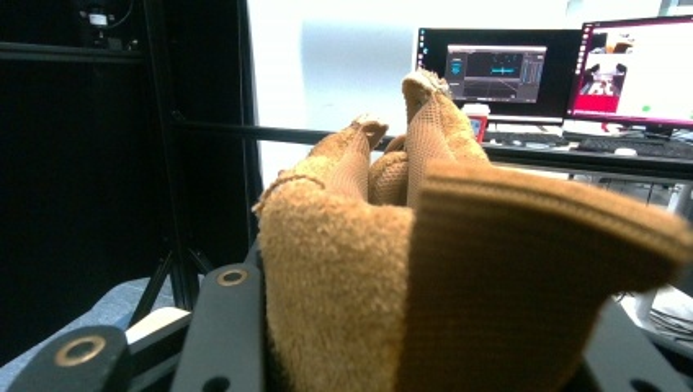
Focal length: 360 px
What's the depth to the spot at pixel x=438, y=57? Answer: ~4.6 ft.
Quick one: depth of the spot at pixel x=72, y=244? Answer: ~3.6 ft.
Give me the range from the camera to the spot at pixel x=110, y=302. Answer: ~4.2 ft.
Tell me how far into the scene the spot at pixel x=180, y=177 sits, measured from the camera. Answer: ~4.3 ft.
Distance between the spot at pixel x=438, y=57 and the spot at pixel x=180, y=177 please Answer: ~3.6 ft.
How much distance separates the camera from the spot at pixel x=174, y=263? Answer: ~4.5 ft.
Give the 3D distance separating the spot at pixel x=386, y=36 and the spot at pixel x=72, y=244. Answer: ~4.4 ft.
